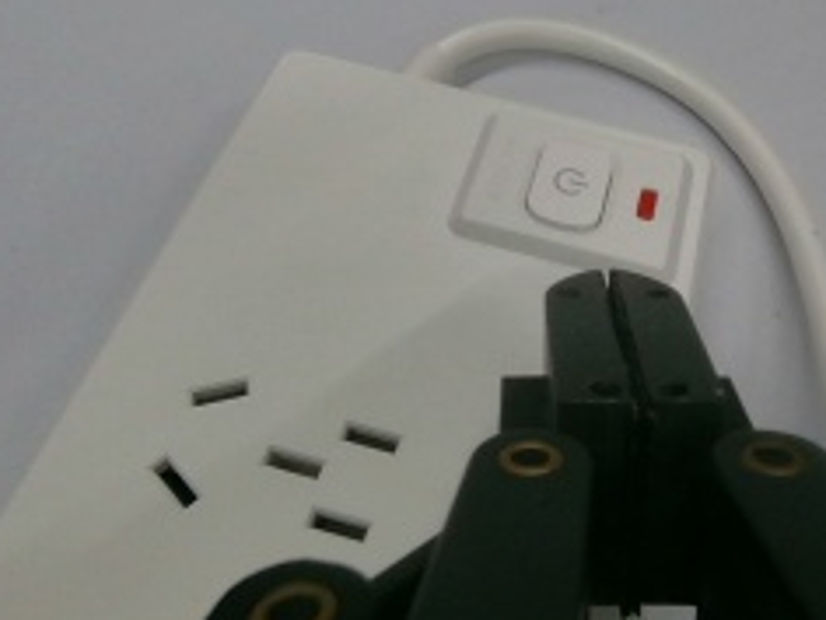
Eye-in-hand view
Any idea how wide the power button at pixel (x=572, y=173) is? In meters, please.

Roughly 0.013 meters.

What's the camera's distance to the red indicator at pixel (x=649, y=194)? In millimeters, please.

Roughly 133 millimeters.

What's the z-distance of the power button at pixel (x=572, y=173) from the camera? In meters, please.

Roughly 0.133 meters.

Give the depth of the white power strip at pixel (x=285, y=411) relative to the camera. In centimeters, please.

Roughly 10.9 centimeters.

